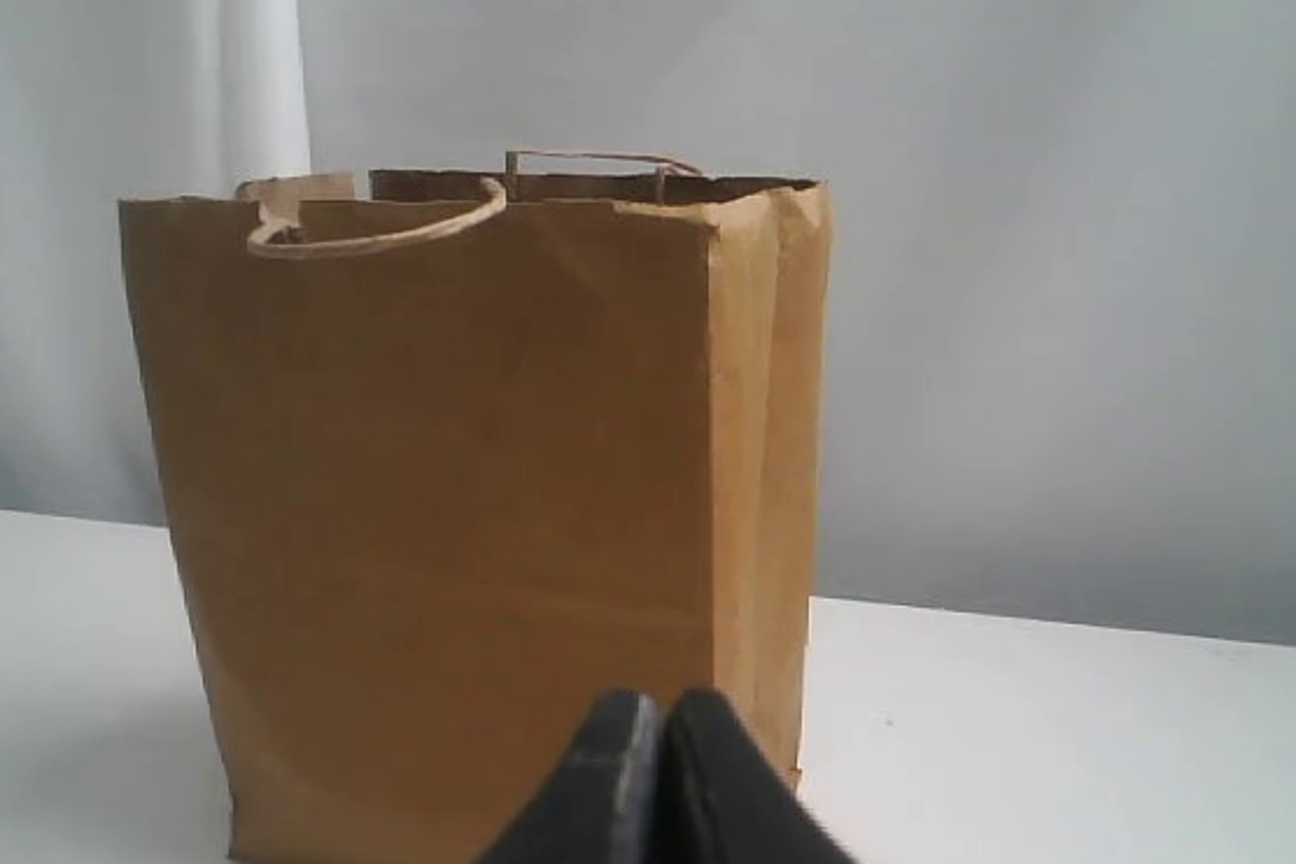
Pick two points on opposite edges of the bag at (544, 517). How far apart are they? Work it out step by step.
Real size ≈ 24.7 cm
Endpoints: (178, 557), (815, 489)
Apparent size = √((815 − 178)² + (557 − 489)²) = 641 px
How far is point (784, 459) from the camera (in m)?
0.432
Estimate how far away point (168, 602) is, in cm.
73.2
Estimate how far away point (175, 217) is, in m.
0.377
